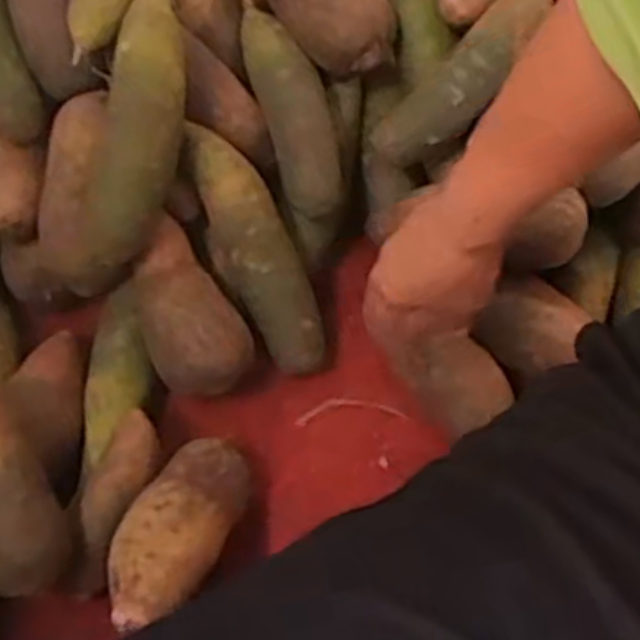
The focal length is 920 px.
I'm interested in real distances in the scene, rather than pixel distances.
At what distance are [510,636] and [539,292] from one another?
0.417 m

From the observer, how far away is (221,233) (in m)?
0.726

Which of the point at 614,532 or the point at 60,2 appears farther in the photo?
the point at 60,2

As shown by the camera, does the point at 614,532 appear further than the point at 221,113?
No

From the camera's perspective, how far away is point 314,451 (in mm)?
710

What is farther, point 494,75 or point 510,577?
point 494,75

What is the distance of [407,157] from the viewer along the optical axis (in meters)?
0.702

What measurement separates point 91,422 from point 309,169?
0.843 ft

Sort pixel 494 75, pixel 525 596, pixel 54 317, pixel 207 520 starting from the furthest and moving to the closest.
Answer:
pixel 54 317
pixel 494 75
pixel 207 520
pixel 525 596

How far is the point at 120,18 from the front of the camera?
688mm

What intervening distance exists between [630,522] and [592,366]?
0.070 m

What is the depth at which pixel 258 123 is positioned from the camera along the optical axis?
74.6 cm

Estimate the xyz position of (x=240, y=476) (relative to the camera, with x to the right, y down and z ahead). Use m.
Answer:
(-0.058, 0.114, 0.672)

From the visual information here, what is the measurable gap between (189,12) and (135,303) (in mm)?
249

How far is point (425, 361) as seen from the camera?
685 mm

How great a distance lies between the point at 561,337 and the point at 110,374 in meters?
0.342

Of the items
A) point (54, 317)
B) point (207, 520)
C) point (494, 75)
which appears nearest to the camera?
point (207, 520)

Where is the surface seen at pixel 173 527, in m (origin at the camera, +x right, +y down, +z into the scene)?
(-0.094, 0.133, 0.591)

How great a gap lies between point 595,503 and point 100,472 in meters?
0.401

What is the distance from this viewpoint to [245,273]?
0.714 m

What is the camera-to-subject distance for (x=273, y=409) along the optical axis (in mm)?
733

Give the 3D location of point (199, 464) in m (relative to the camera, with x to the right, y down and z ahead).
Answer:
(-0.083, 0.101, 0.640)

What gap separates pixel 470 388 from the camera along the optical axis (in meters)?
0.660
